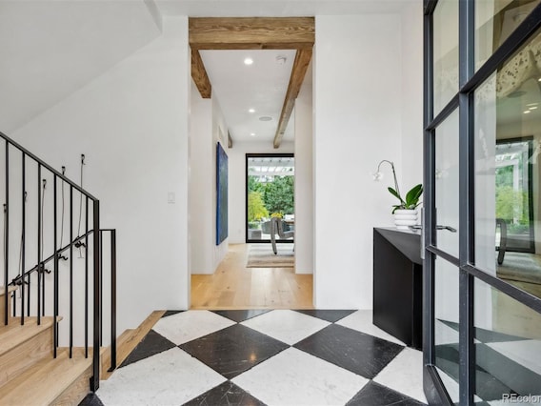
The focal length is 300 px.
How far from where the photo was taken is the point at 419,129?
7.99ft

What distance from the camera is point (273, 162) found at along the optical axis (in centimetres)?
827

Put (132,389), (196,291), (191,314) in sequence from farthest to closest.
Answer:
(196,291) > (191,314) > (132,389)

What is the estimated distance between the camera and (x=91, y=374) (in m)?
1.56

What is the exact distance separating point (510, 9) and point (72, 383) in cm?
213

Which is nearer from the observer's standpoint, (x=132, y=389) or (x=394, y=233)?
(x=132, y=389)

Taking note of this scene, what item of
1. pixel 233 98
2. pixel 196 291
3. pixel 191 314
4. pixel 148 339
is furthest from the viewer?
pixel 233 98

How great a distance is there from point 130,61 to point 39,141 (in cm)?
111

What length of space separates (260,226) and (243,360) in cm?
641

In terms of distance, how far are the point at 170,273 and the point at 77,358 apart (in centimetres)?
108

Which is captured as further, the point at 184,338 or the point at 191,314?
the point at 191,314

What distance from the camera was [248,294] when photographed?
3.24 metres

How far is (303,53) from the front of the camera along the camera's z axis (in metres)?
3.03

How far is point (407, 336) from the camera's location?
6.47 feet

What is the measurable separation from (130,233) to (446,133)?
8.26 ft

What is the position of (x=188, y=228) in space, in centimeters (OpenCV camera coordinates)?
(-75, 23, 272)

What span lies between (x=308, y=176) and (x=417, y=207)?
2.09m

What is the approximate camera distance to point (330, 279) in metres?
2.75

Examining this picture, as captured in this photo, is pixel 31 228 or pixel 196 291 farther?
pixel 196 291

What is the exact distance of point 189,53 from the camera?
276cm

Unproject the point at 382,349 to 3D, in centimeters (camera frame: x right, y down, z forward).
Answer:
(70, 92, 192)

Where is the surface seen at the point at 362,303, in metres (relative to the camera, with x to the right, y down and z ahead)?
(0.82, 0.90, 2.74)

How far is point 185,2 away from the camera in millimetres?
2526
